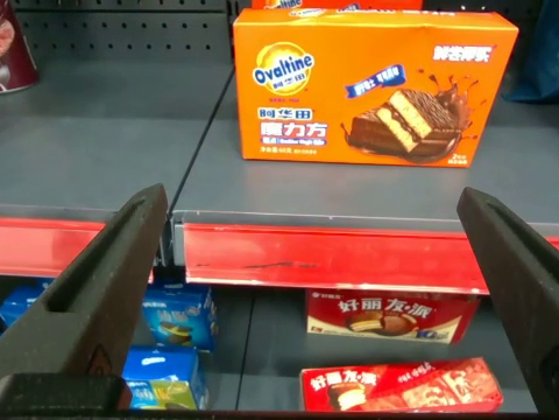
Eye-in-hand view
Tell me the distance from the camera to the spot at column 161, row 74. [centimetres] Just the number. 45.8
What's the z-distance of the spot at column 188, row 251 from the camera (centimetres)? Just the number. 26.0
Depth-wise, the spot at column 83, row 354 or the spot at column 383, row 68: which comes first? spot at column 83, row 354
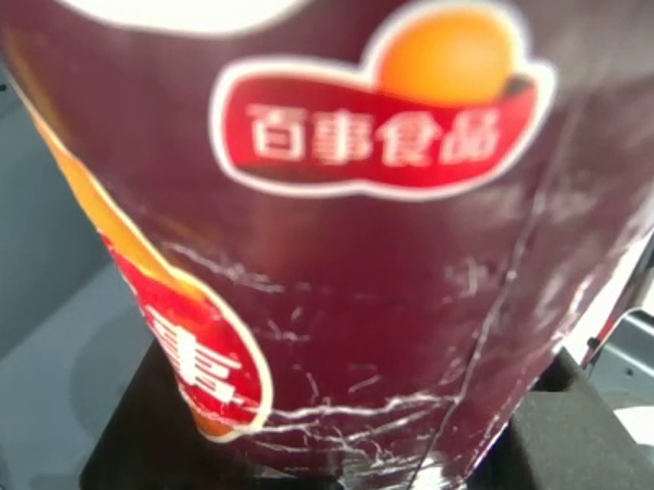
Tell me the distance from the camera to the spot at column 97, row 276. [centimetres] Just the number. 29.5
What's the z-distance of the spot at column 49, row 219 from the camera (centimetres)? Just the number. 31.6
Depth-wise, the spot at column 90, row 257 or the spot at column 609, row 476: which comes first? spot at column 609, row 476
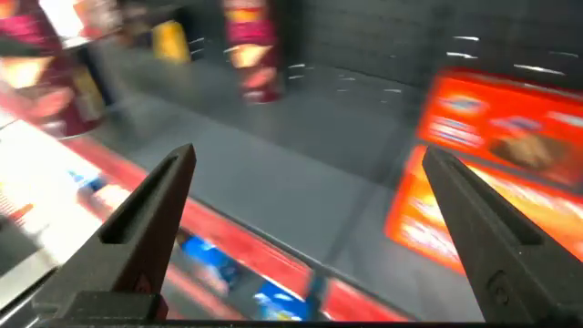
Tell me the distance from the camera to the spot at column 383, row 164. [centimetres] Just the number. 39.4
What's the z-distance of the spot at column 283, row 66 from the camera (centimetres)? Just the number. 55.7
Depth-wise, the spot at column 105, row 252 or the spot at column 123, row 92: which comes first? spot at column 105, row 252
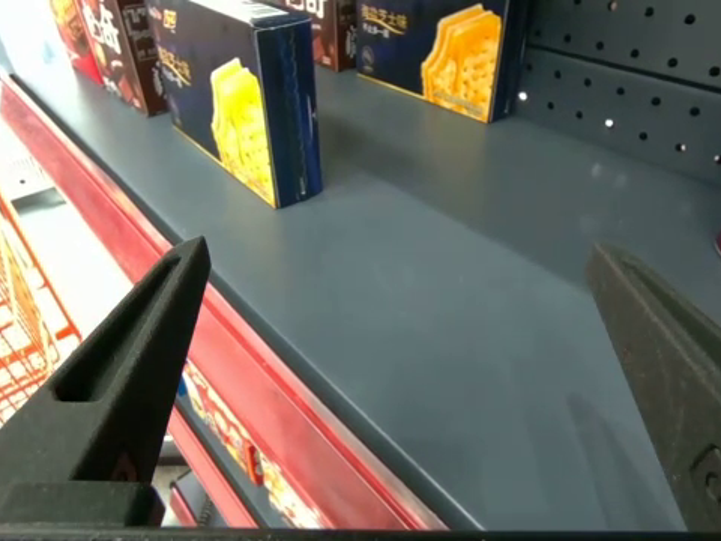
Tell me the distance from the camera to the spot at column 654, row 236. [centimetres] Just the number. 31.9
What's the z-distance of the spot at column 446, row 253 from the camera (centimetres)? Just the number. 30.7
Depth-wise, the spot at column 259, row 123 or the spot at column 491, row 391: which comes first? spot at column 491, row 391
